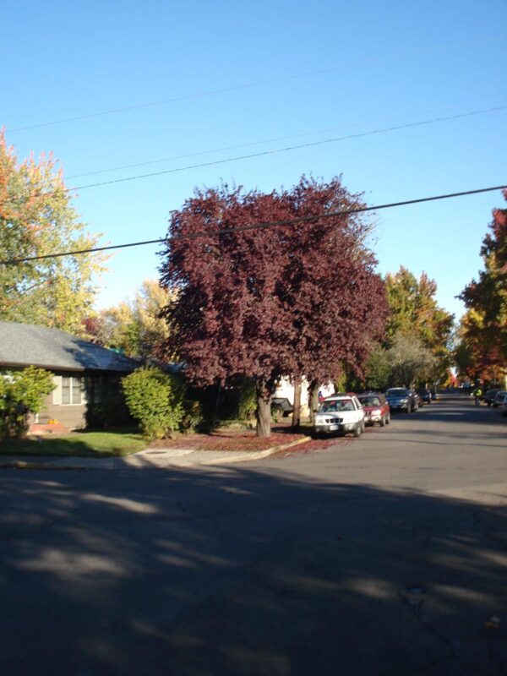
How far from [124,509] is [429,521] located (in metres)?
4.90

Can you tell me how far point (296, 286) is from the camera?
2344 centimetres

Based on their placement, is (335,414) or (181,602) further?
(335,414)

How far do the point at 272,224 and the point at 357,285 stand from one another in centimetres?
790

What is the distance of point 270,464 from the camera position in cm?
1881

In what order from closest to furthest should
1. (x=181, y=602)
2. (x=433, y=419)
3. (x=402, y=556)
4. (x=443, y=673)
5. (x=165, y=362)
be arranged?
(x=443, y=673)
(x=181, y=602)
(x=402, y=556)
(x=165, y=362)
(x=433, y=419)

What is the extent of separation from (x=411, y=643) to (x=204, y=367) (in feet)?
58.5

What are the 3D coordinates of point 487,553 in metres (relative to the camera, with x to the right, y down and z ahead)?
(2.70, 2.48, 8.20)

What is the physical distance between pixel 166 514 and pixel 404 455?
10.0m

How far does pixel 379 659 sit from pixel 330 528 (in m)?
4.50

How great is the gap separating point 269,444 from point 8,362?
11232 mm

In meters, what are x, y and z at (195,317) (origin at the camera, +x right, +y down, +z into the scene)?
(-1.99, -0.71, 24.47)

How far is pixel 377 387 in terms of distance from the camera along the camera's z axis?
198 ft

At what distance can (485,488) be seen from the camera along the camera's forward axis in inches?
510

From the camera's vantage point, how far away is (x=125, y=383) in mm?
24891

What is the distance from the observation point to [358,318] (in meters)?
24.6

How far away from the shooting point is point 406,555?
8156 millimetres

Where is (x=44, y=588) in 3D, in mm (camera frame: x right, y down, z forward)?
(-2092, 2506, 7125)

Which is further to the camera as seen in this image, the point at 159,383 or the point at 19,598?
the point at 159,383

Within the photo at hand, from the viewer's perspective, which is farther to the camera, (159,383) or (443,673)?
(159,383)

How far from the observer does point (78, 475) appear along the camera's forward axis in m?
17.2

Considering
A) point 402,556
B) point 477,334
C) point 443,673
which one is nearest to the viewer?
point 443,673

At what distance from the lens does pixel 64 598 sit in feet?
22.2
